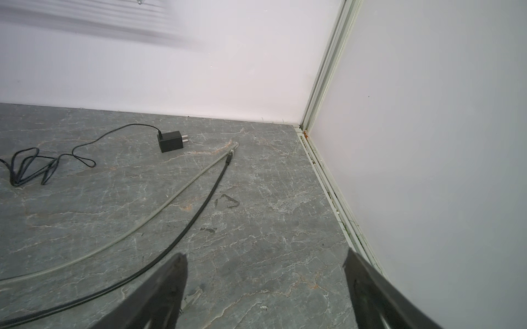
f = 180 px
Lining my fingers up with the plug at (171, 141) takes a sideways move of 21.6cm to the left.
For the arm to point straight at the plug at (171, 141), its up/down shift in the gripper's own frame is 7.2cm down.
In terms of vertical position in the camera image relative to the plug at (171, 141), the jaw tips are further down.
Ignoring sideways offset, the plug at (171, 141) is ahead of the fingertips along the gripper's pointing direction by 34.0cm.
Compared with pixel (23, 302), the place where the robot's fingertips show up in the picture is higher.
